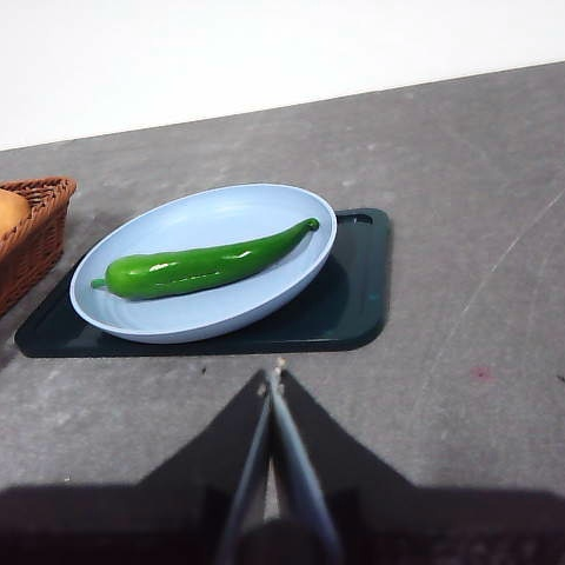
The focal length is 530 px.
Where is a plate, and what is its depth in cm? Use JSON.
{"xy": [240, 212], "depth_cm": 45.3}
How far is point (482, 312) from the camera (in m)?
0.313
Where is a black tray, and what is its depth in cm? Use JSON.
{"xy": [337, 314], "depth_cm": 33.4}
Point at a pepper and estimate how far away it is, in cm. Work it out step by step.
Position in the image: (157, 276)
Endpoints: (94, 287), (295, 246)
Size in the image = sqrt((295 - 94)^2 + (287 - 246)^2) = 205 px
Actual size: about 15.2 cm
Distance = focal length * actual size / size in the image = 530 * 15.2 / 205 = 39.3 cm
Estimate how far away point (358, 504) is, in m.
0.059
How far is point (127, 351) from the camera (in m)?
0.354
